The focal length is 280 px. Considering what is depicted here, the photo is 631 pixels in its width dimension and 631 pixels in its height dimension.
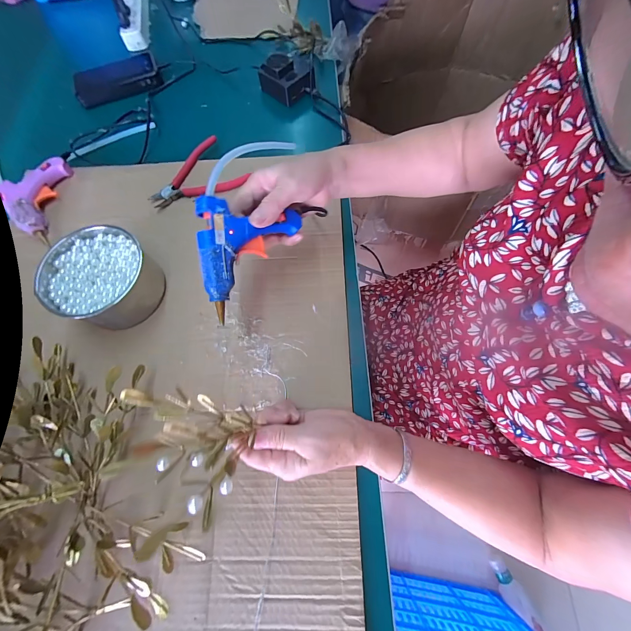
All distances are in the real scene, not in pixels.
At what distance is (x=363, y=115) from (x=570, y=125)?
0.883 m

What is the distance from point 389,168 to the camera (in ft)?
1.104

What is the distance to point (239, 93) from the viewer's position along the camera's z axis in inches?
21.40

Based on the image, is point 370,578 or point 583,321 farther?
point 370,578

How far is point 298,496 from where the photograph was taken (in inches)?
11.78

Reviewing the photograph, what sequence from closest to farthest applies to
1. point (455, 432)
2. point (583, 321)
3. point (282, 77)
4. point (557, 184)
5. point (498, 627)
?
point (583, 321)
point (557, 184)
point (455, 432)
point (282, 77)
point (498, 627)

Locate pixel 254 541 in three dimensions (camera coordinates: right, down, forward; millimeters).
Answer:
(-62, 228, 287)

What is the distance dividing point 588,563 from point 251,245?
0.396 metres

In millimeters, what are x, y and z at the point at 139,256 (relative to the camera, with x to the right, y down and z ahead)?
(-221, -74, 356)

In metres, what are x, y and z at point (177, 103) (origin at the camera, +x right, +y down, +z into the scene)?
(-0.266, -0.408, 0.545)

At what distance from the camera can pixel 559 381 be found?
0.206 m

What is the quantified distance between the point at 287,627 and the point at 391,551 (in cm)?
87.9

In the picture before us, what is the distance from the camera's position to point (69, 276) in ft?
1.164

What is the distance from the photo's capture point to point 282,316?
0.369m

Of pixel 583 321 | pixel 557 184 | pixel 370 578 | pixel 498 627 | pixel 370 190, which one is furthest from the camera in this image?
pixel 498 627

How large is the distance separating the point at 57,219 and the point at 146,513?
45.5 cm

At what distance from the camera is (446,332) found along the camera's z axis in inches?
14.05

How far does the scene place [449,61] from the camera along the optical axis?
2.741 ft

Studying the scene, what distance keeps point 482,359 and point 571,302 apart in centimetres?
10.7

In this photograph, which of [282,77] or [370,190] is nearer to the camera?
[370,190]

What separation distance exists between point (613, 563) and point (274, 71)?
72.1 centimetres

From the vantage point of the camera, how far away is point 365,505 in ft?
0.978

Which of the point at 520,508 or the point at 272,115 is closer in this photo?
the point at 520,508
